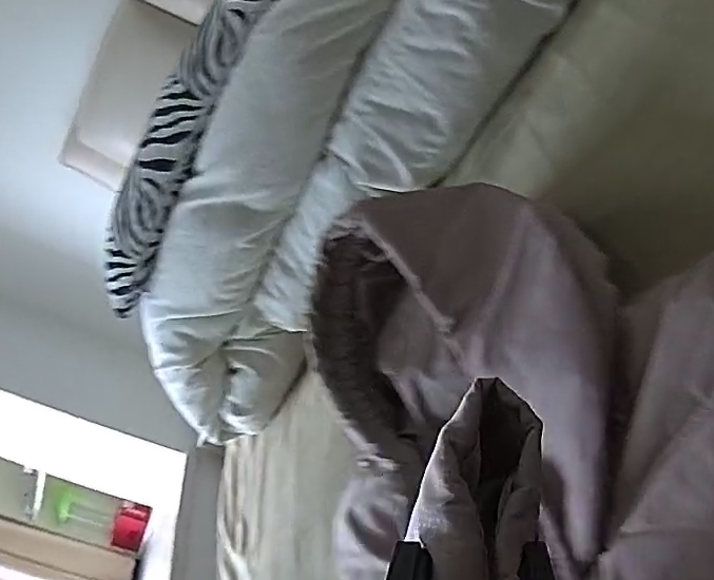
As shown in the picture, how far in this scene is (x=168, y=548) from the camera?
1673 mm

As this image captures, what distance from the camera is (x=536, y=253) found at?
33.3 cm

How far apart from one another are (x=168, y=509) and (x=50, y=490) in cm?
63.1

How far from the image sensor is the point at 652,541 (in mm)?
227

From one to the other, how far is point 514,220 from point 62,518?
2336mm

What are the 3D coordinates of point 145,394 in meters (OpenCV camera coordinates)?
(-0.698, 0.318, 2.018)

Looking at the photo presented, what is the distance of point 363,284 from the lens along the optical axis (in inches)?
19.71

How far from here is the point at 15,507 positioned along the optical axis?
2134 mm

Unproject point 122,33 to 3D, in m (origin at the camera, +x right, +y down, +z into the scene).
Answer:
(-0.593, -0.646, 1.453)

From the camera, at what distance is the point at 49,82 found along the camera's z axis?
1619 millimetres

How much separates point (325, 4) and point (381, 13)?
0.185ft

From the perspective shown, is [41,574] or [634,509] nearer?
[634,509]

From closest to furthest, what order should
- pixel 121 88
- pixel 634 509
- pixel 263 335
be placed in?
pixel 634 509 < pixel 263 335 < pixel 121 88

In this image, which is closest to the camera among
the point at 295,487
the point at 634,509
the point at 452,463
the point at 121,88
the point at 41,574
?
the point at 452,463

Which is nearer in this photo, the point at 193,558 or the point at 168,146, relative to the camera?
the point at 168,146

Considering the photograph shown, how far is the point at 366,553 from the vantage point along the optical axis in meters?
0.390

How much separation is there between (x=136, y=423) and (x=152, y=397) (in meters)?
0.127

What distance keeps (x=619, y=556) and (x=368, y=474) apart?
0.682 feet

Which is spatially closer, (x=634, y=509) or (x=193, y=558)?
(x=634, y=509)

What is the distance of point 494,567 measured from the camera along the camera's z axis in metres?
0.102

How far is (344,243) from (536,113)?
0.214 m

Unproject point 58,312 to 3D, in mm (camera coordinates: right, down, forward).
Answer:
(-1021, 43, 2047)

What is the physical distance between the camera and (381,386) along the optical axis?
449 millimetres
